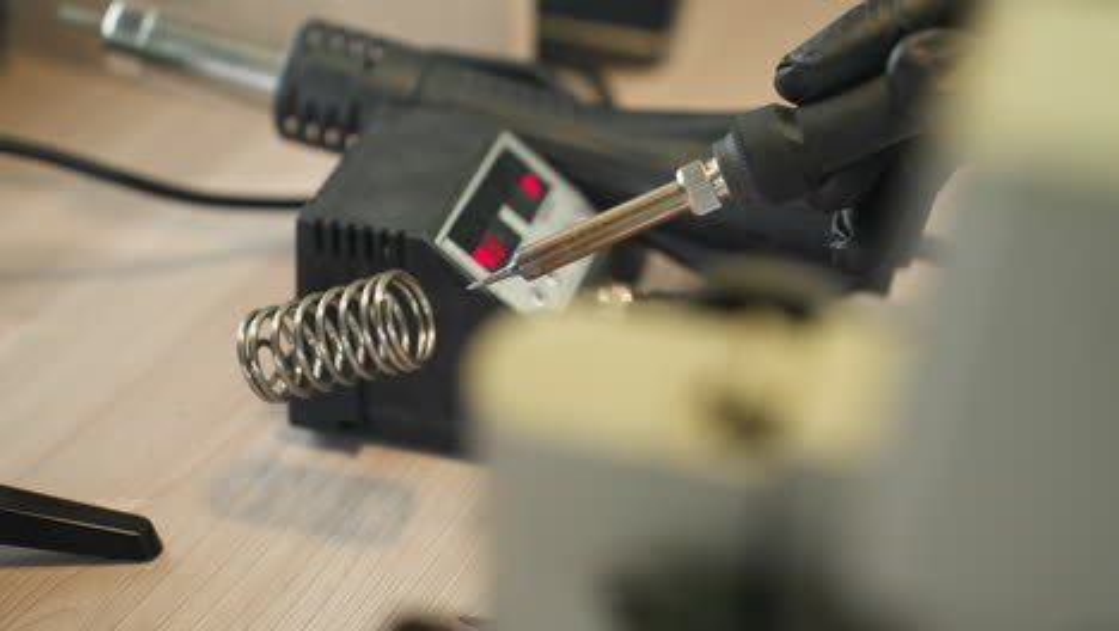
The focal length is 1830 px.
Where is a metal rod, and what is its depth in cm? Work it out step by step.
Pixel: (620, 223)
Edge pixels: (467, 288), (720, 178)
Apparent size = √((720 - 467)² + (288 - 178)²) = 276 px
Actual size ≈ 7.9 cm
Distance = focal length × actual size / apparent size = 1830 × 7.9 / 276 = 52.4 cm
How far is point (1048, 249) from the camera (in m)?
0.357
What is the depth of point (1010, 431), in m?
0.366
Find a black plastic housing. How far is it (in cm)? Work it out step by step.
Pixel: (390, 237)
Edge pixels: (390, 443), (402, 111)
Apparent size = √((402 - 390)² + (443 - 111)²) = 332 px
Actual size ≈ 11.3 cm
Distance = focal length × actual size / apparent size = 1830 × 11.3 / 332 = 62.3 cm
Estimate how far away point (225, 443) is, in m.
0.635
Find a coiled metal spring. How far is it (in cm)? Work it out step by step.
Pixel: (338, 338)
Edge pixels: (240, 362), (431, 311)
Apparent size = √((431 - 240)² + (362 - 311)²) = 198 px
Actual size ≈ 6.3 cm
Distance = focal length × actual size / apparent size = 1830 × 6.3 / 198 = 58.2 cm
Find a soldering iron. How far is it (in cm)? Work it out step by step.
Pixel: (740, 173)
Edge pixels: (472, 288), (907, 106)
Apparent size = √((907 - 472)² + (288 - 106)²) = 472 px
Actual size ≈ 13.0 cm
Distance = focal length × actual size / apparent size = 1830 × 13.0 / 472 = 50.4 cm
